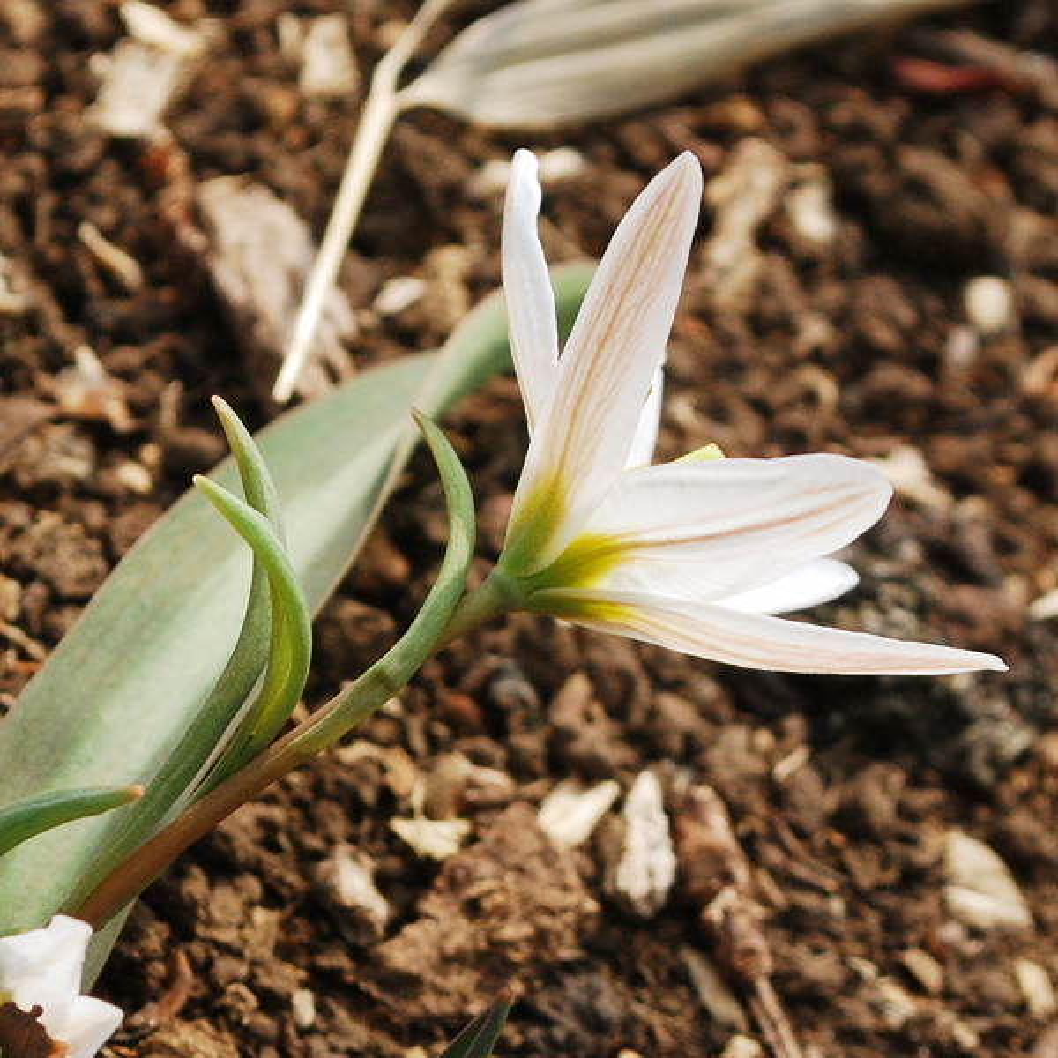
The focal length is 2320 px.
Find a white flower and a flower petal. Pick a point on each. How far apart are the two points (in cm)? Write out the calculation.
White flower: at (679, 512), depth ≈ 17.0 cm
Flower petal: at (757, 637), depth ≈ 17.0 cm
Difference across the image ≈ 1.1 cm
Depth difference = 17.0 - 17.0 = 0.0 cm
Distance = sqrt(difference across the image^2 + depth difference^2) = sqrt(1.1^2 + 0.0^2) = 1.1 cm
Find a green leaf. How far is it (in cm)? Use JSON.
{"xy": [219, 695], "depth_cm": 17.5}
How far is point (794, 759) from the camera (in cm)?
26.0
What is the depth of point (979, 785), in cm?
26.1
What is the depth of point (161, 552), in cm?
21.0
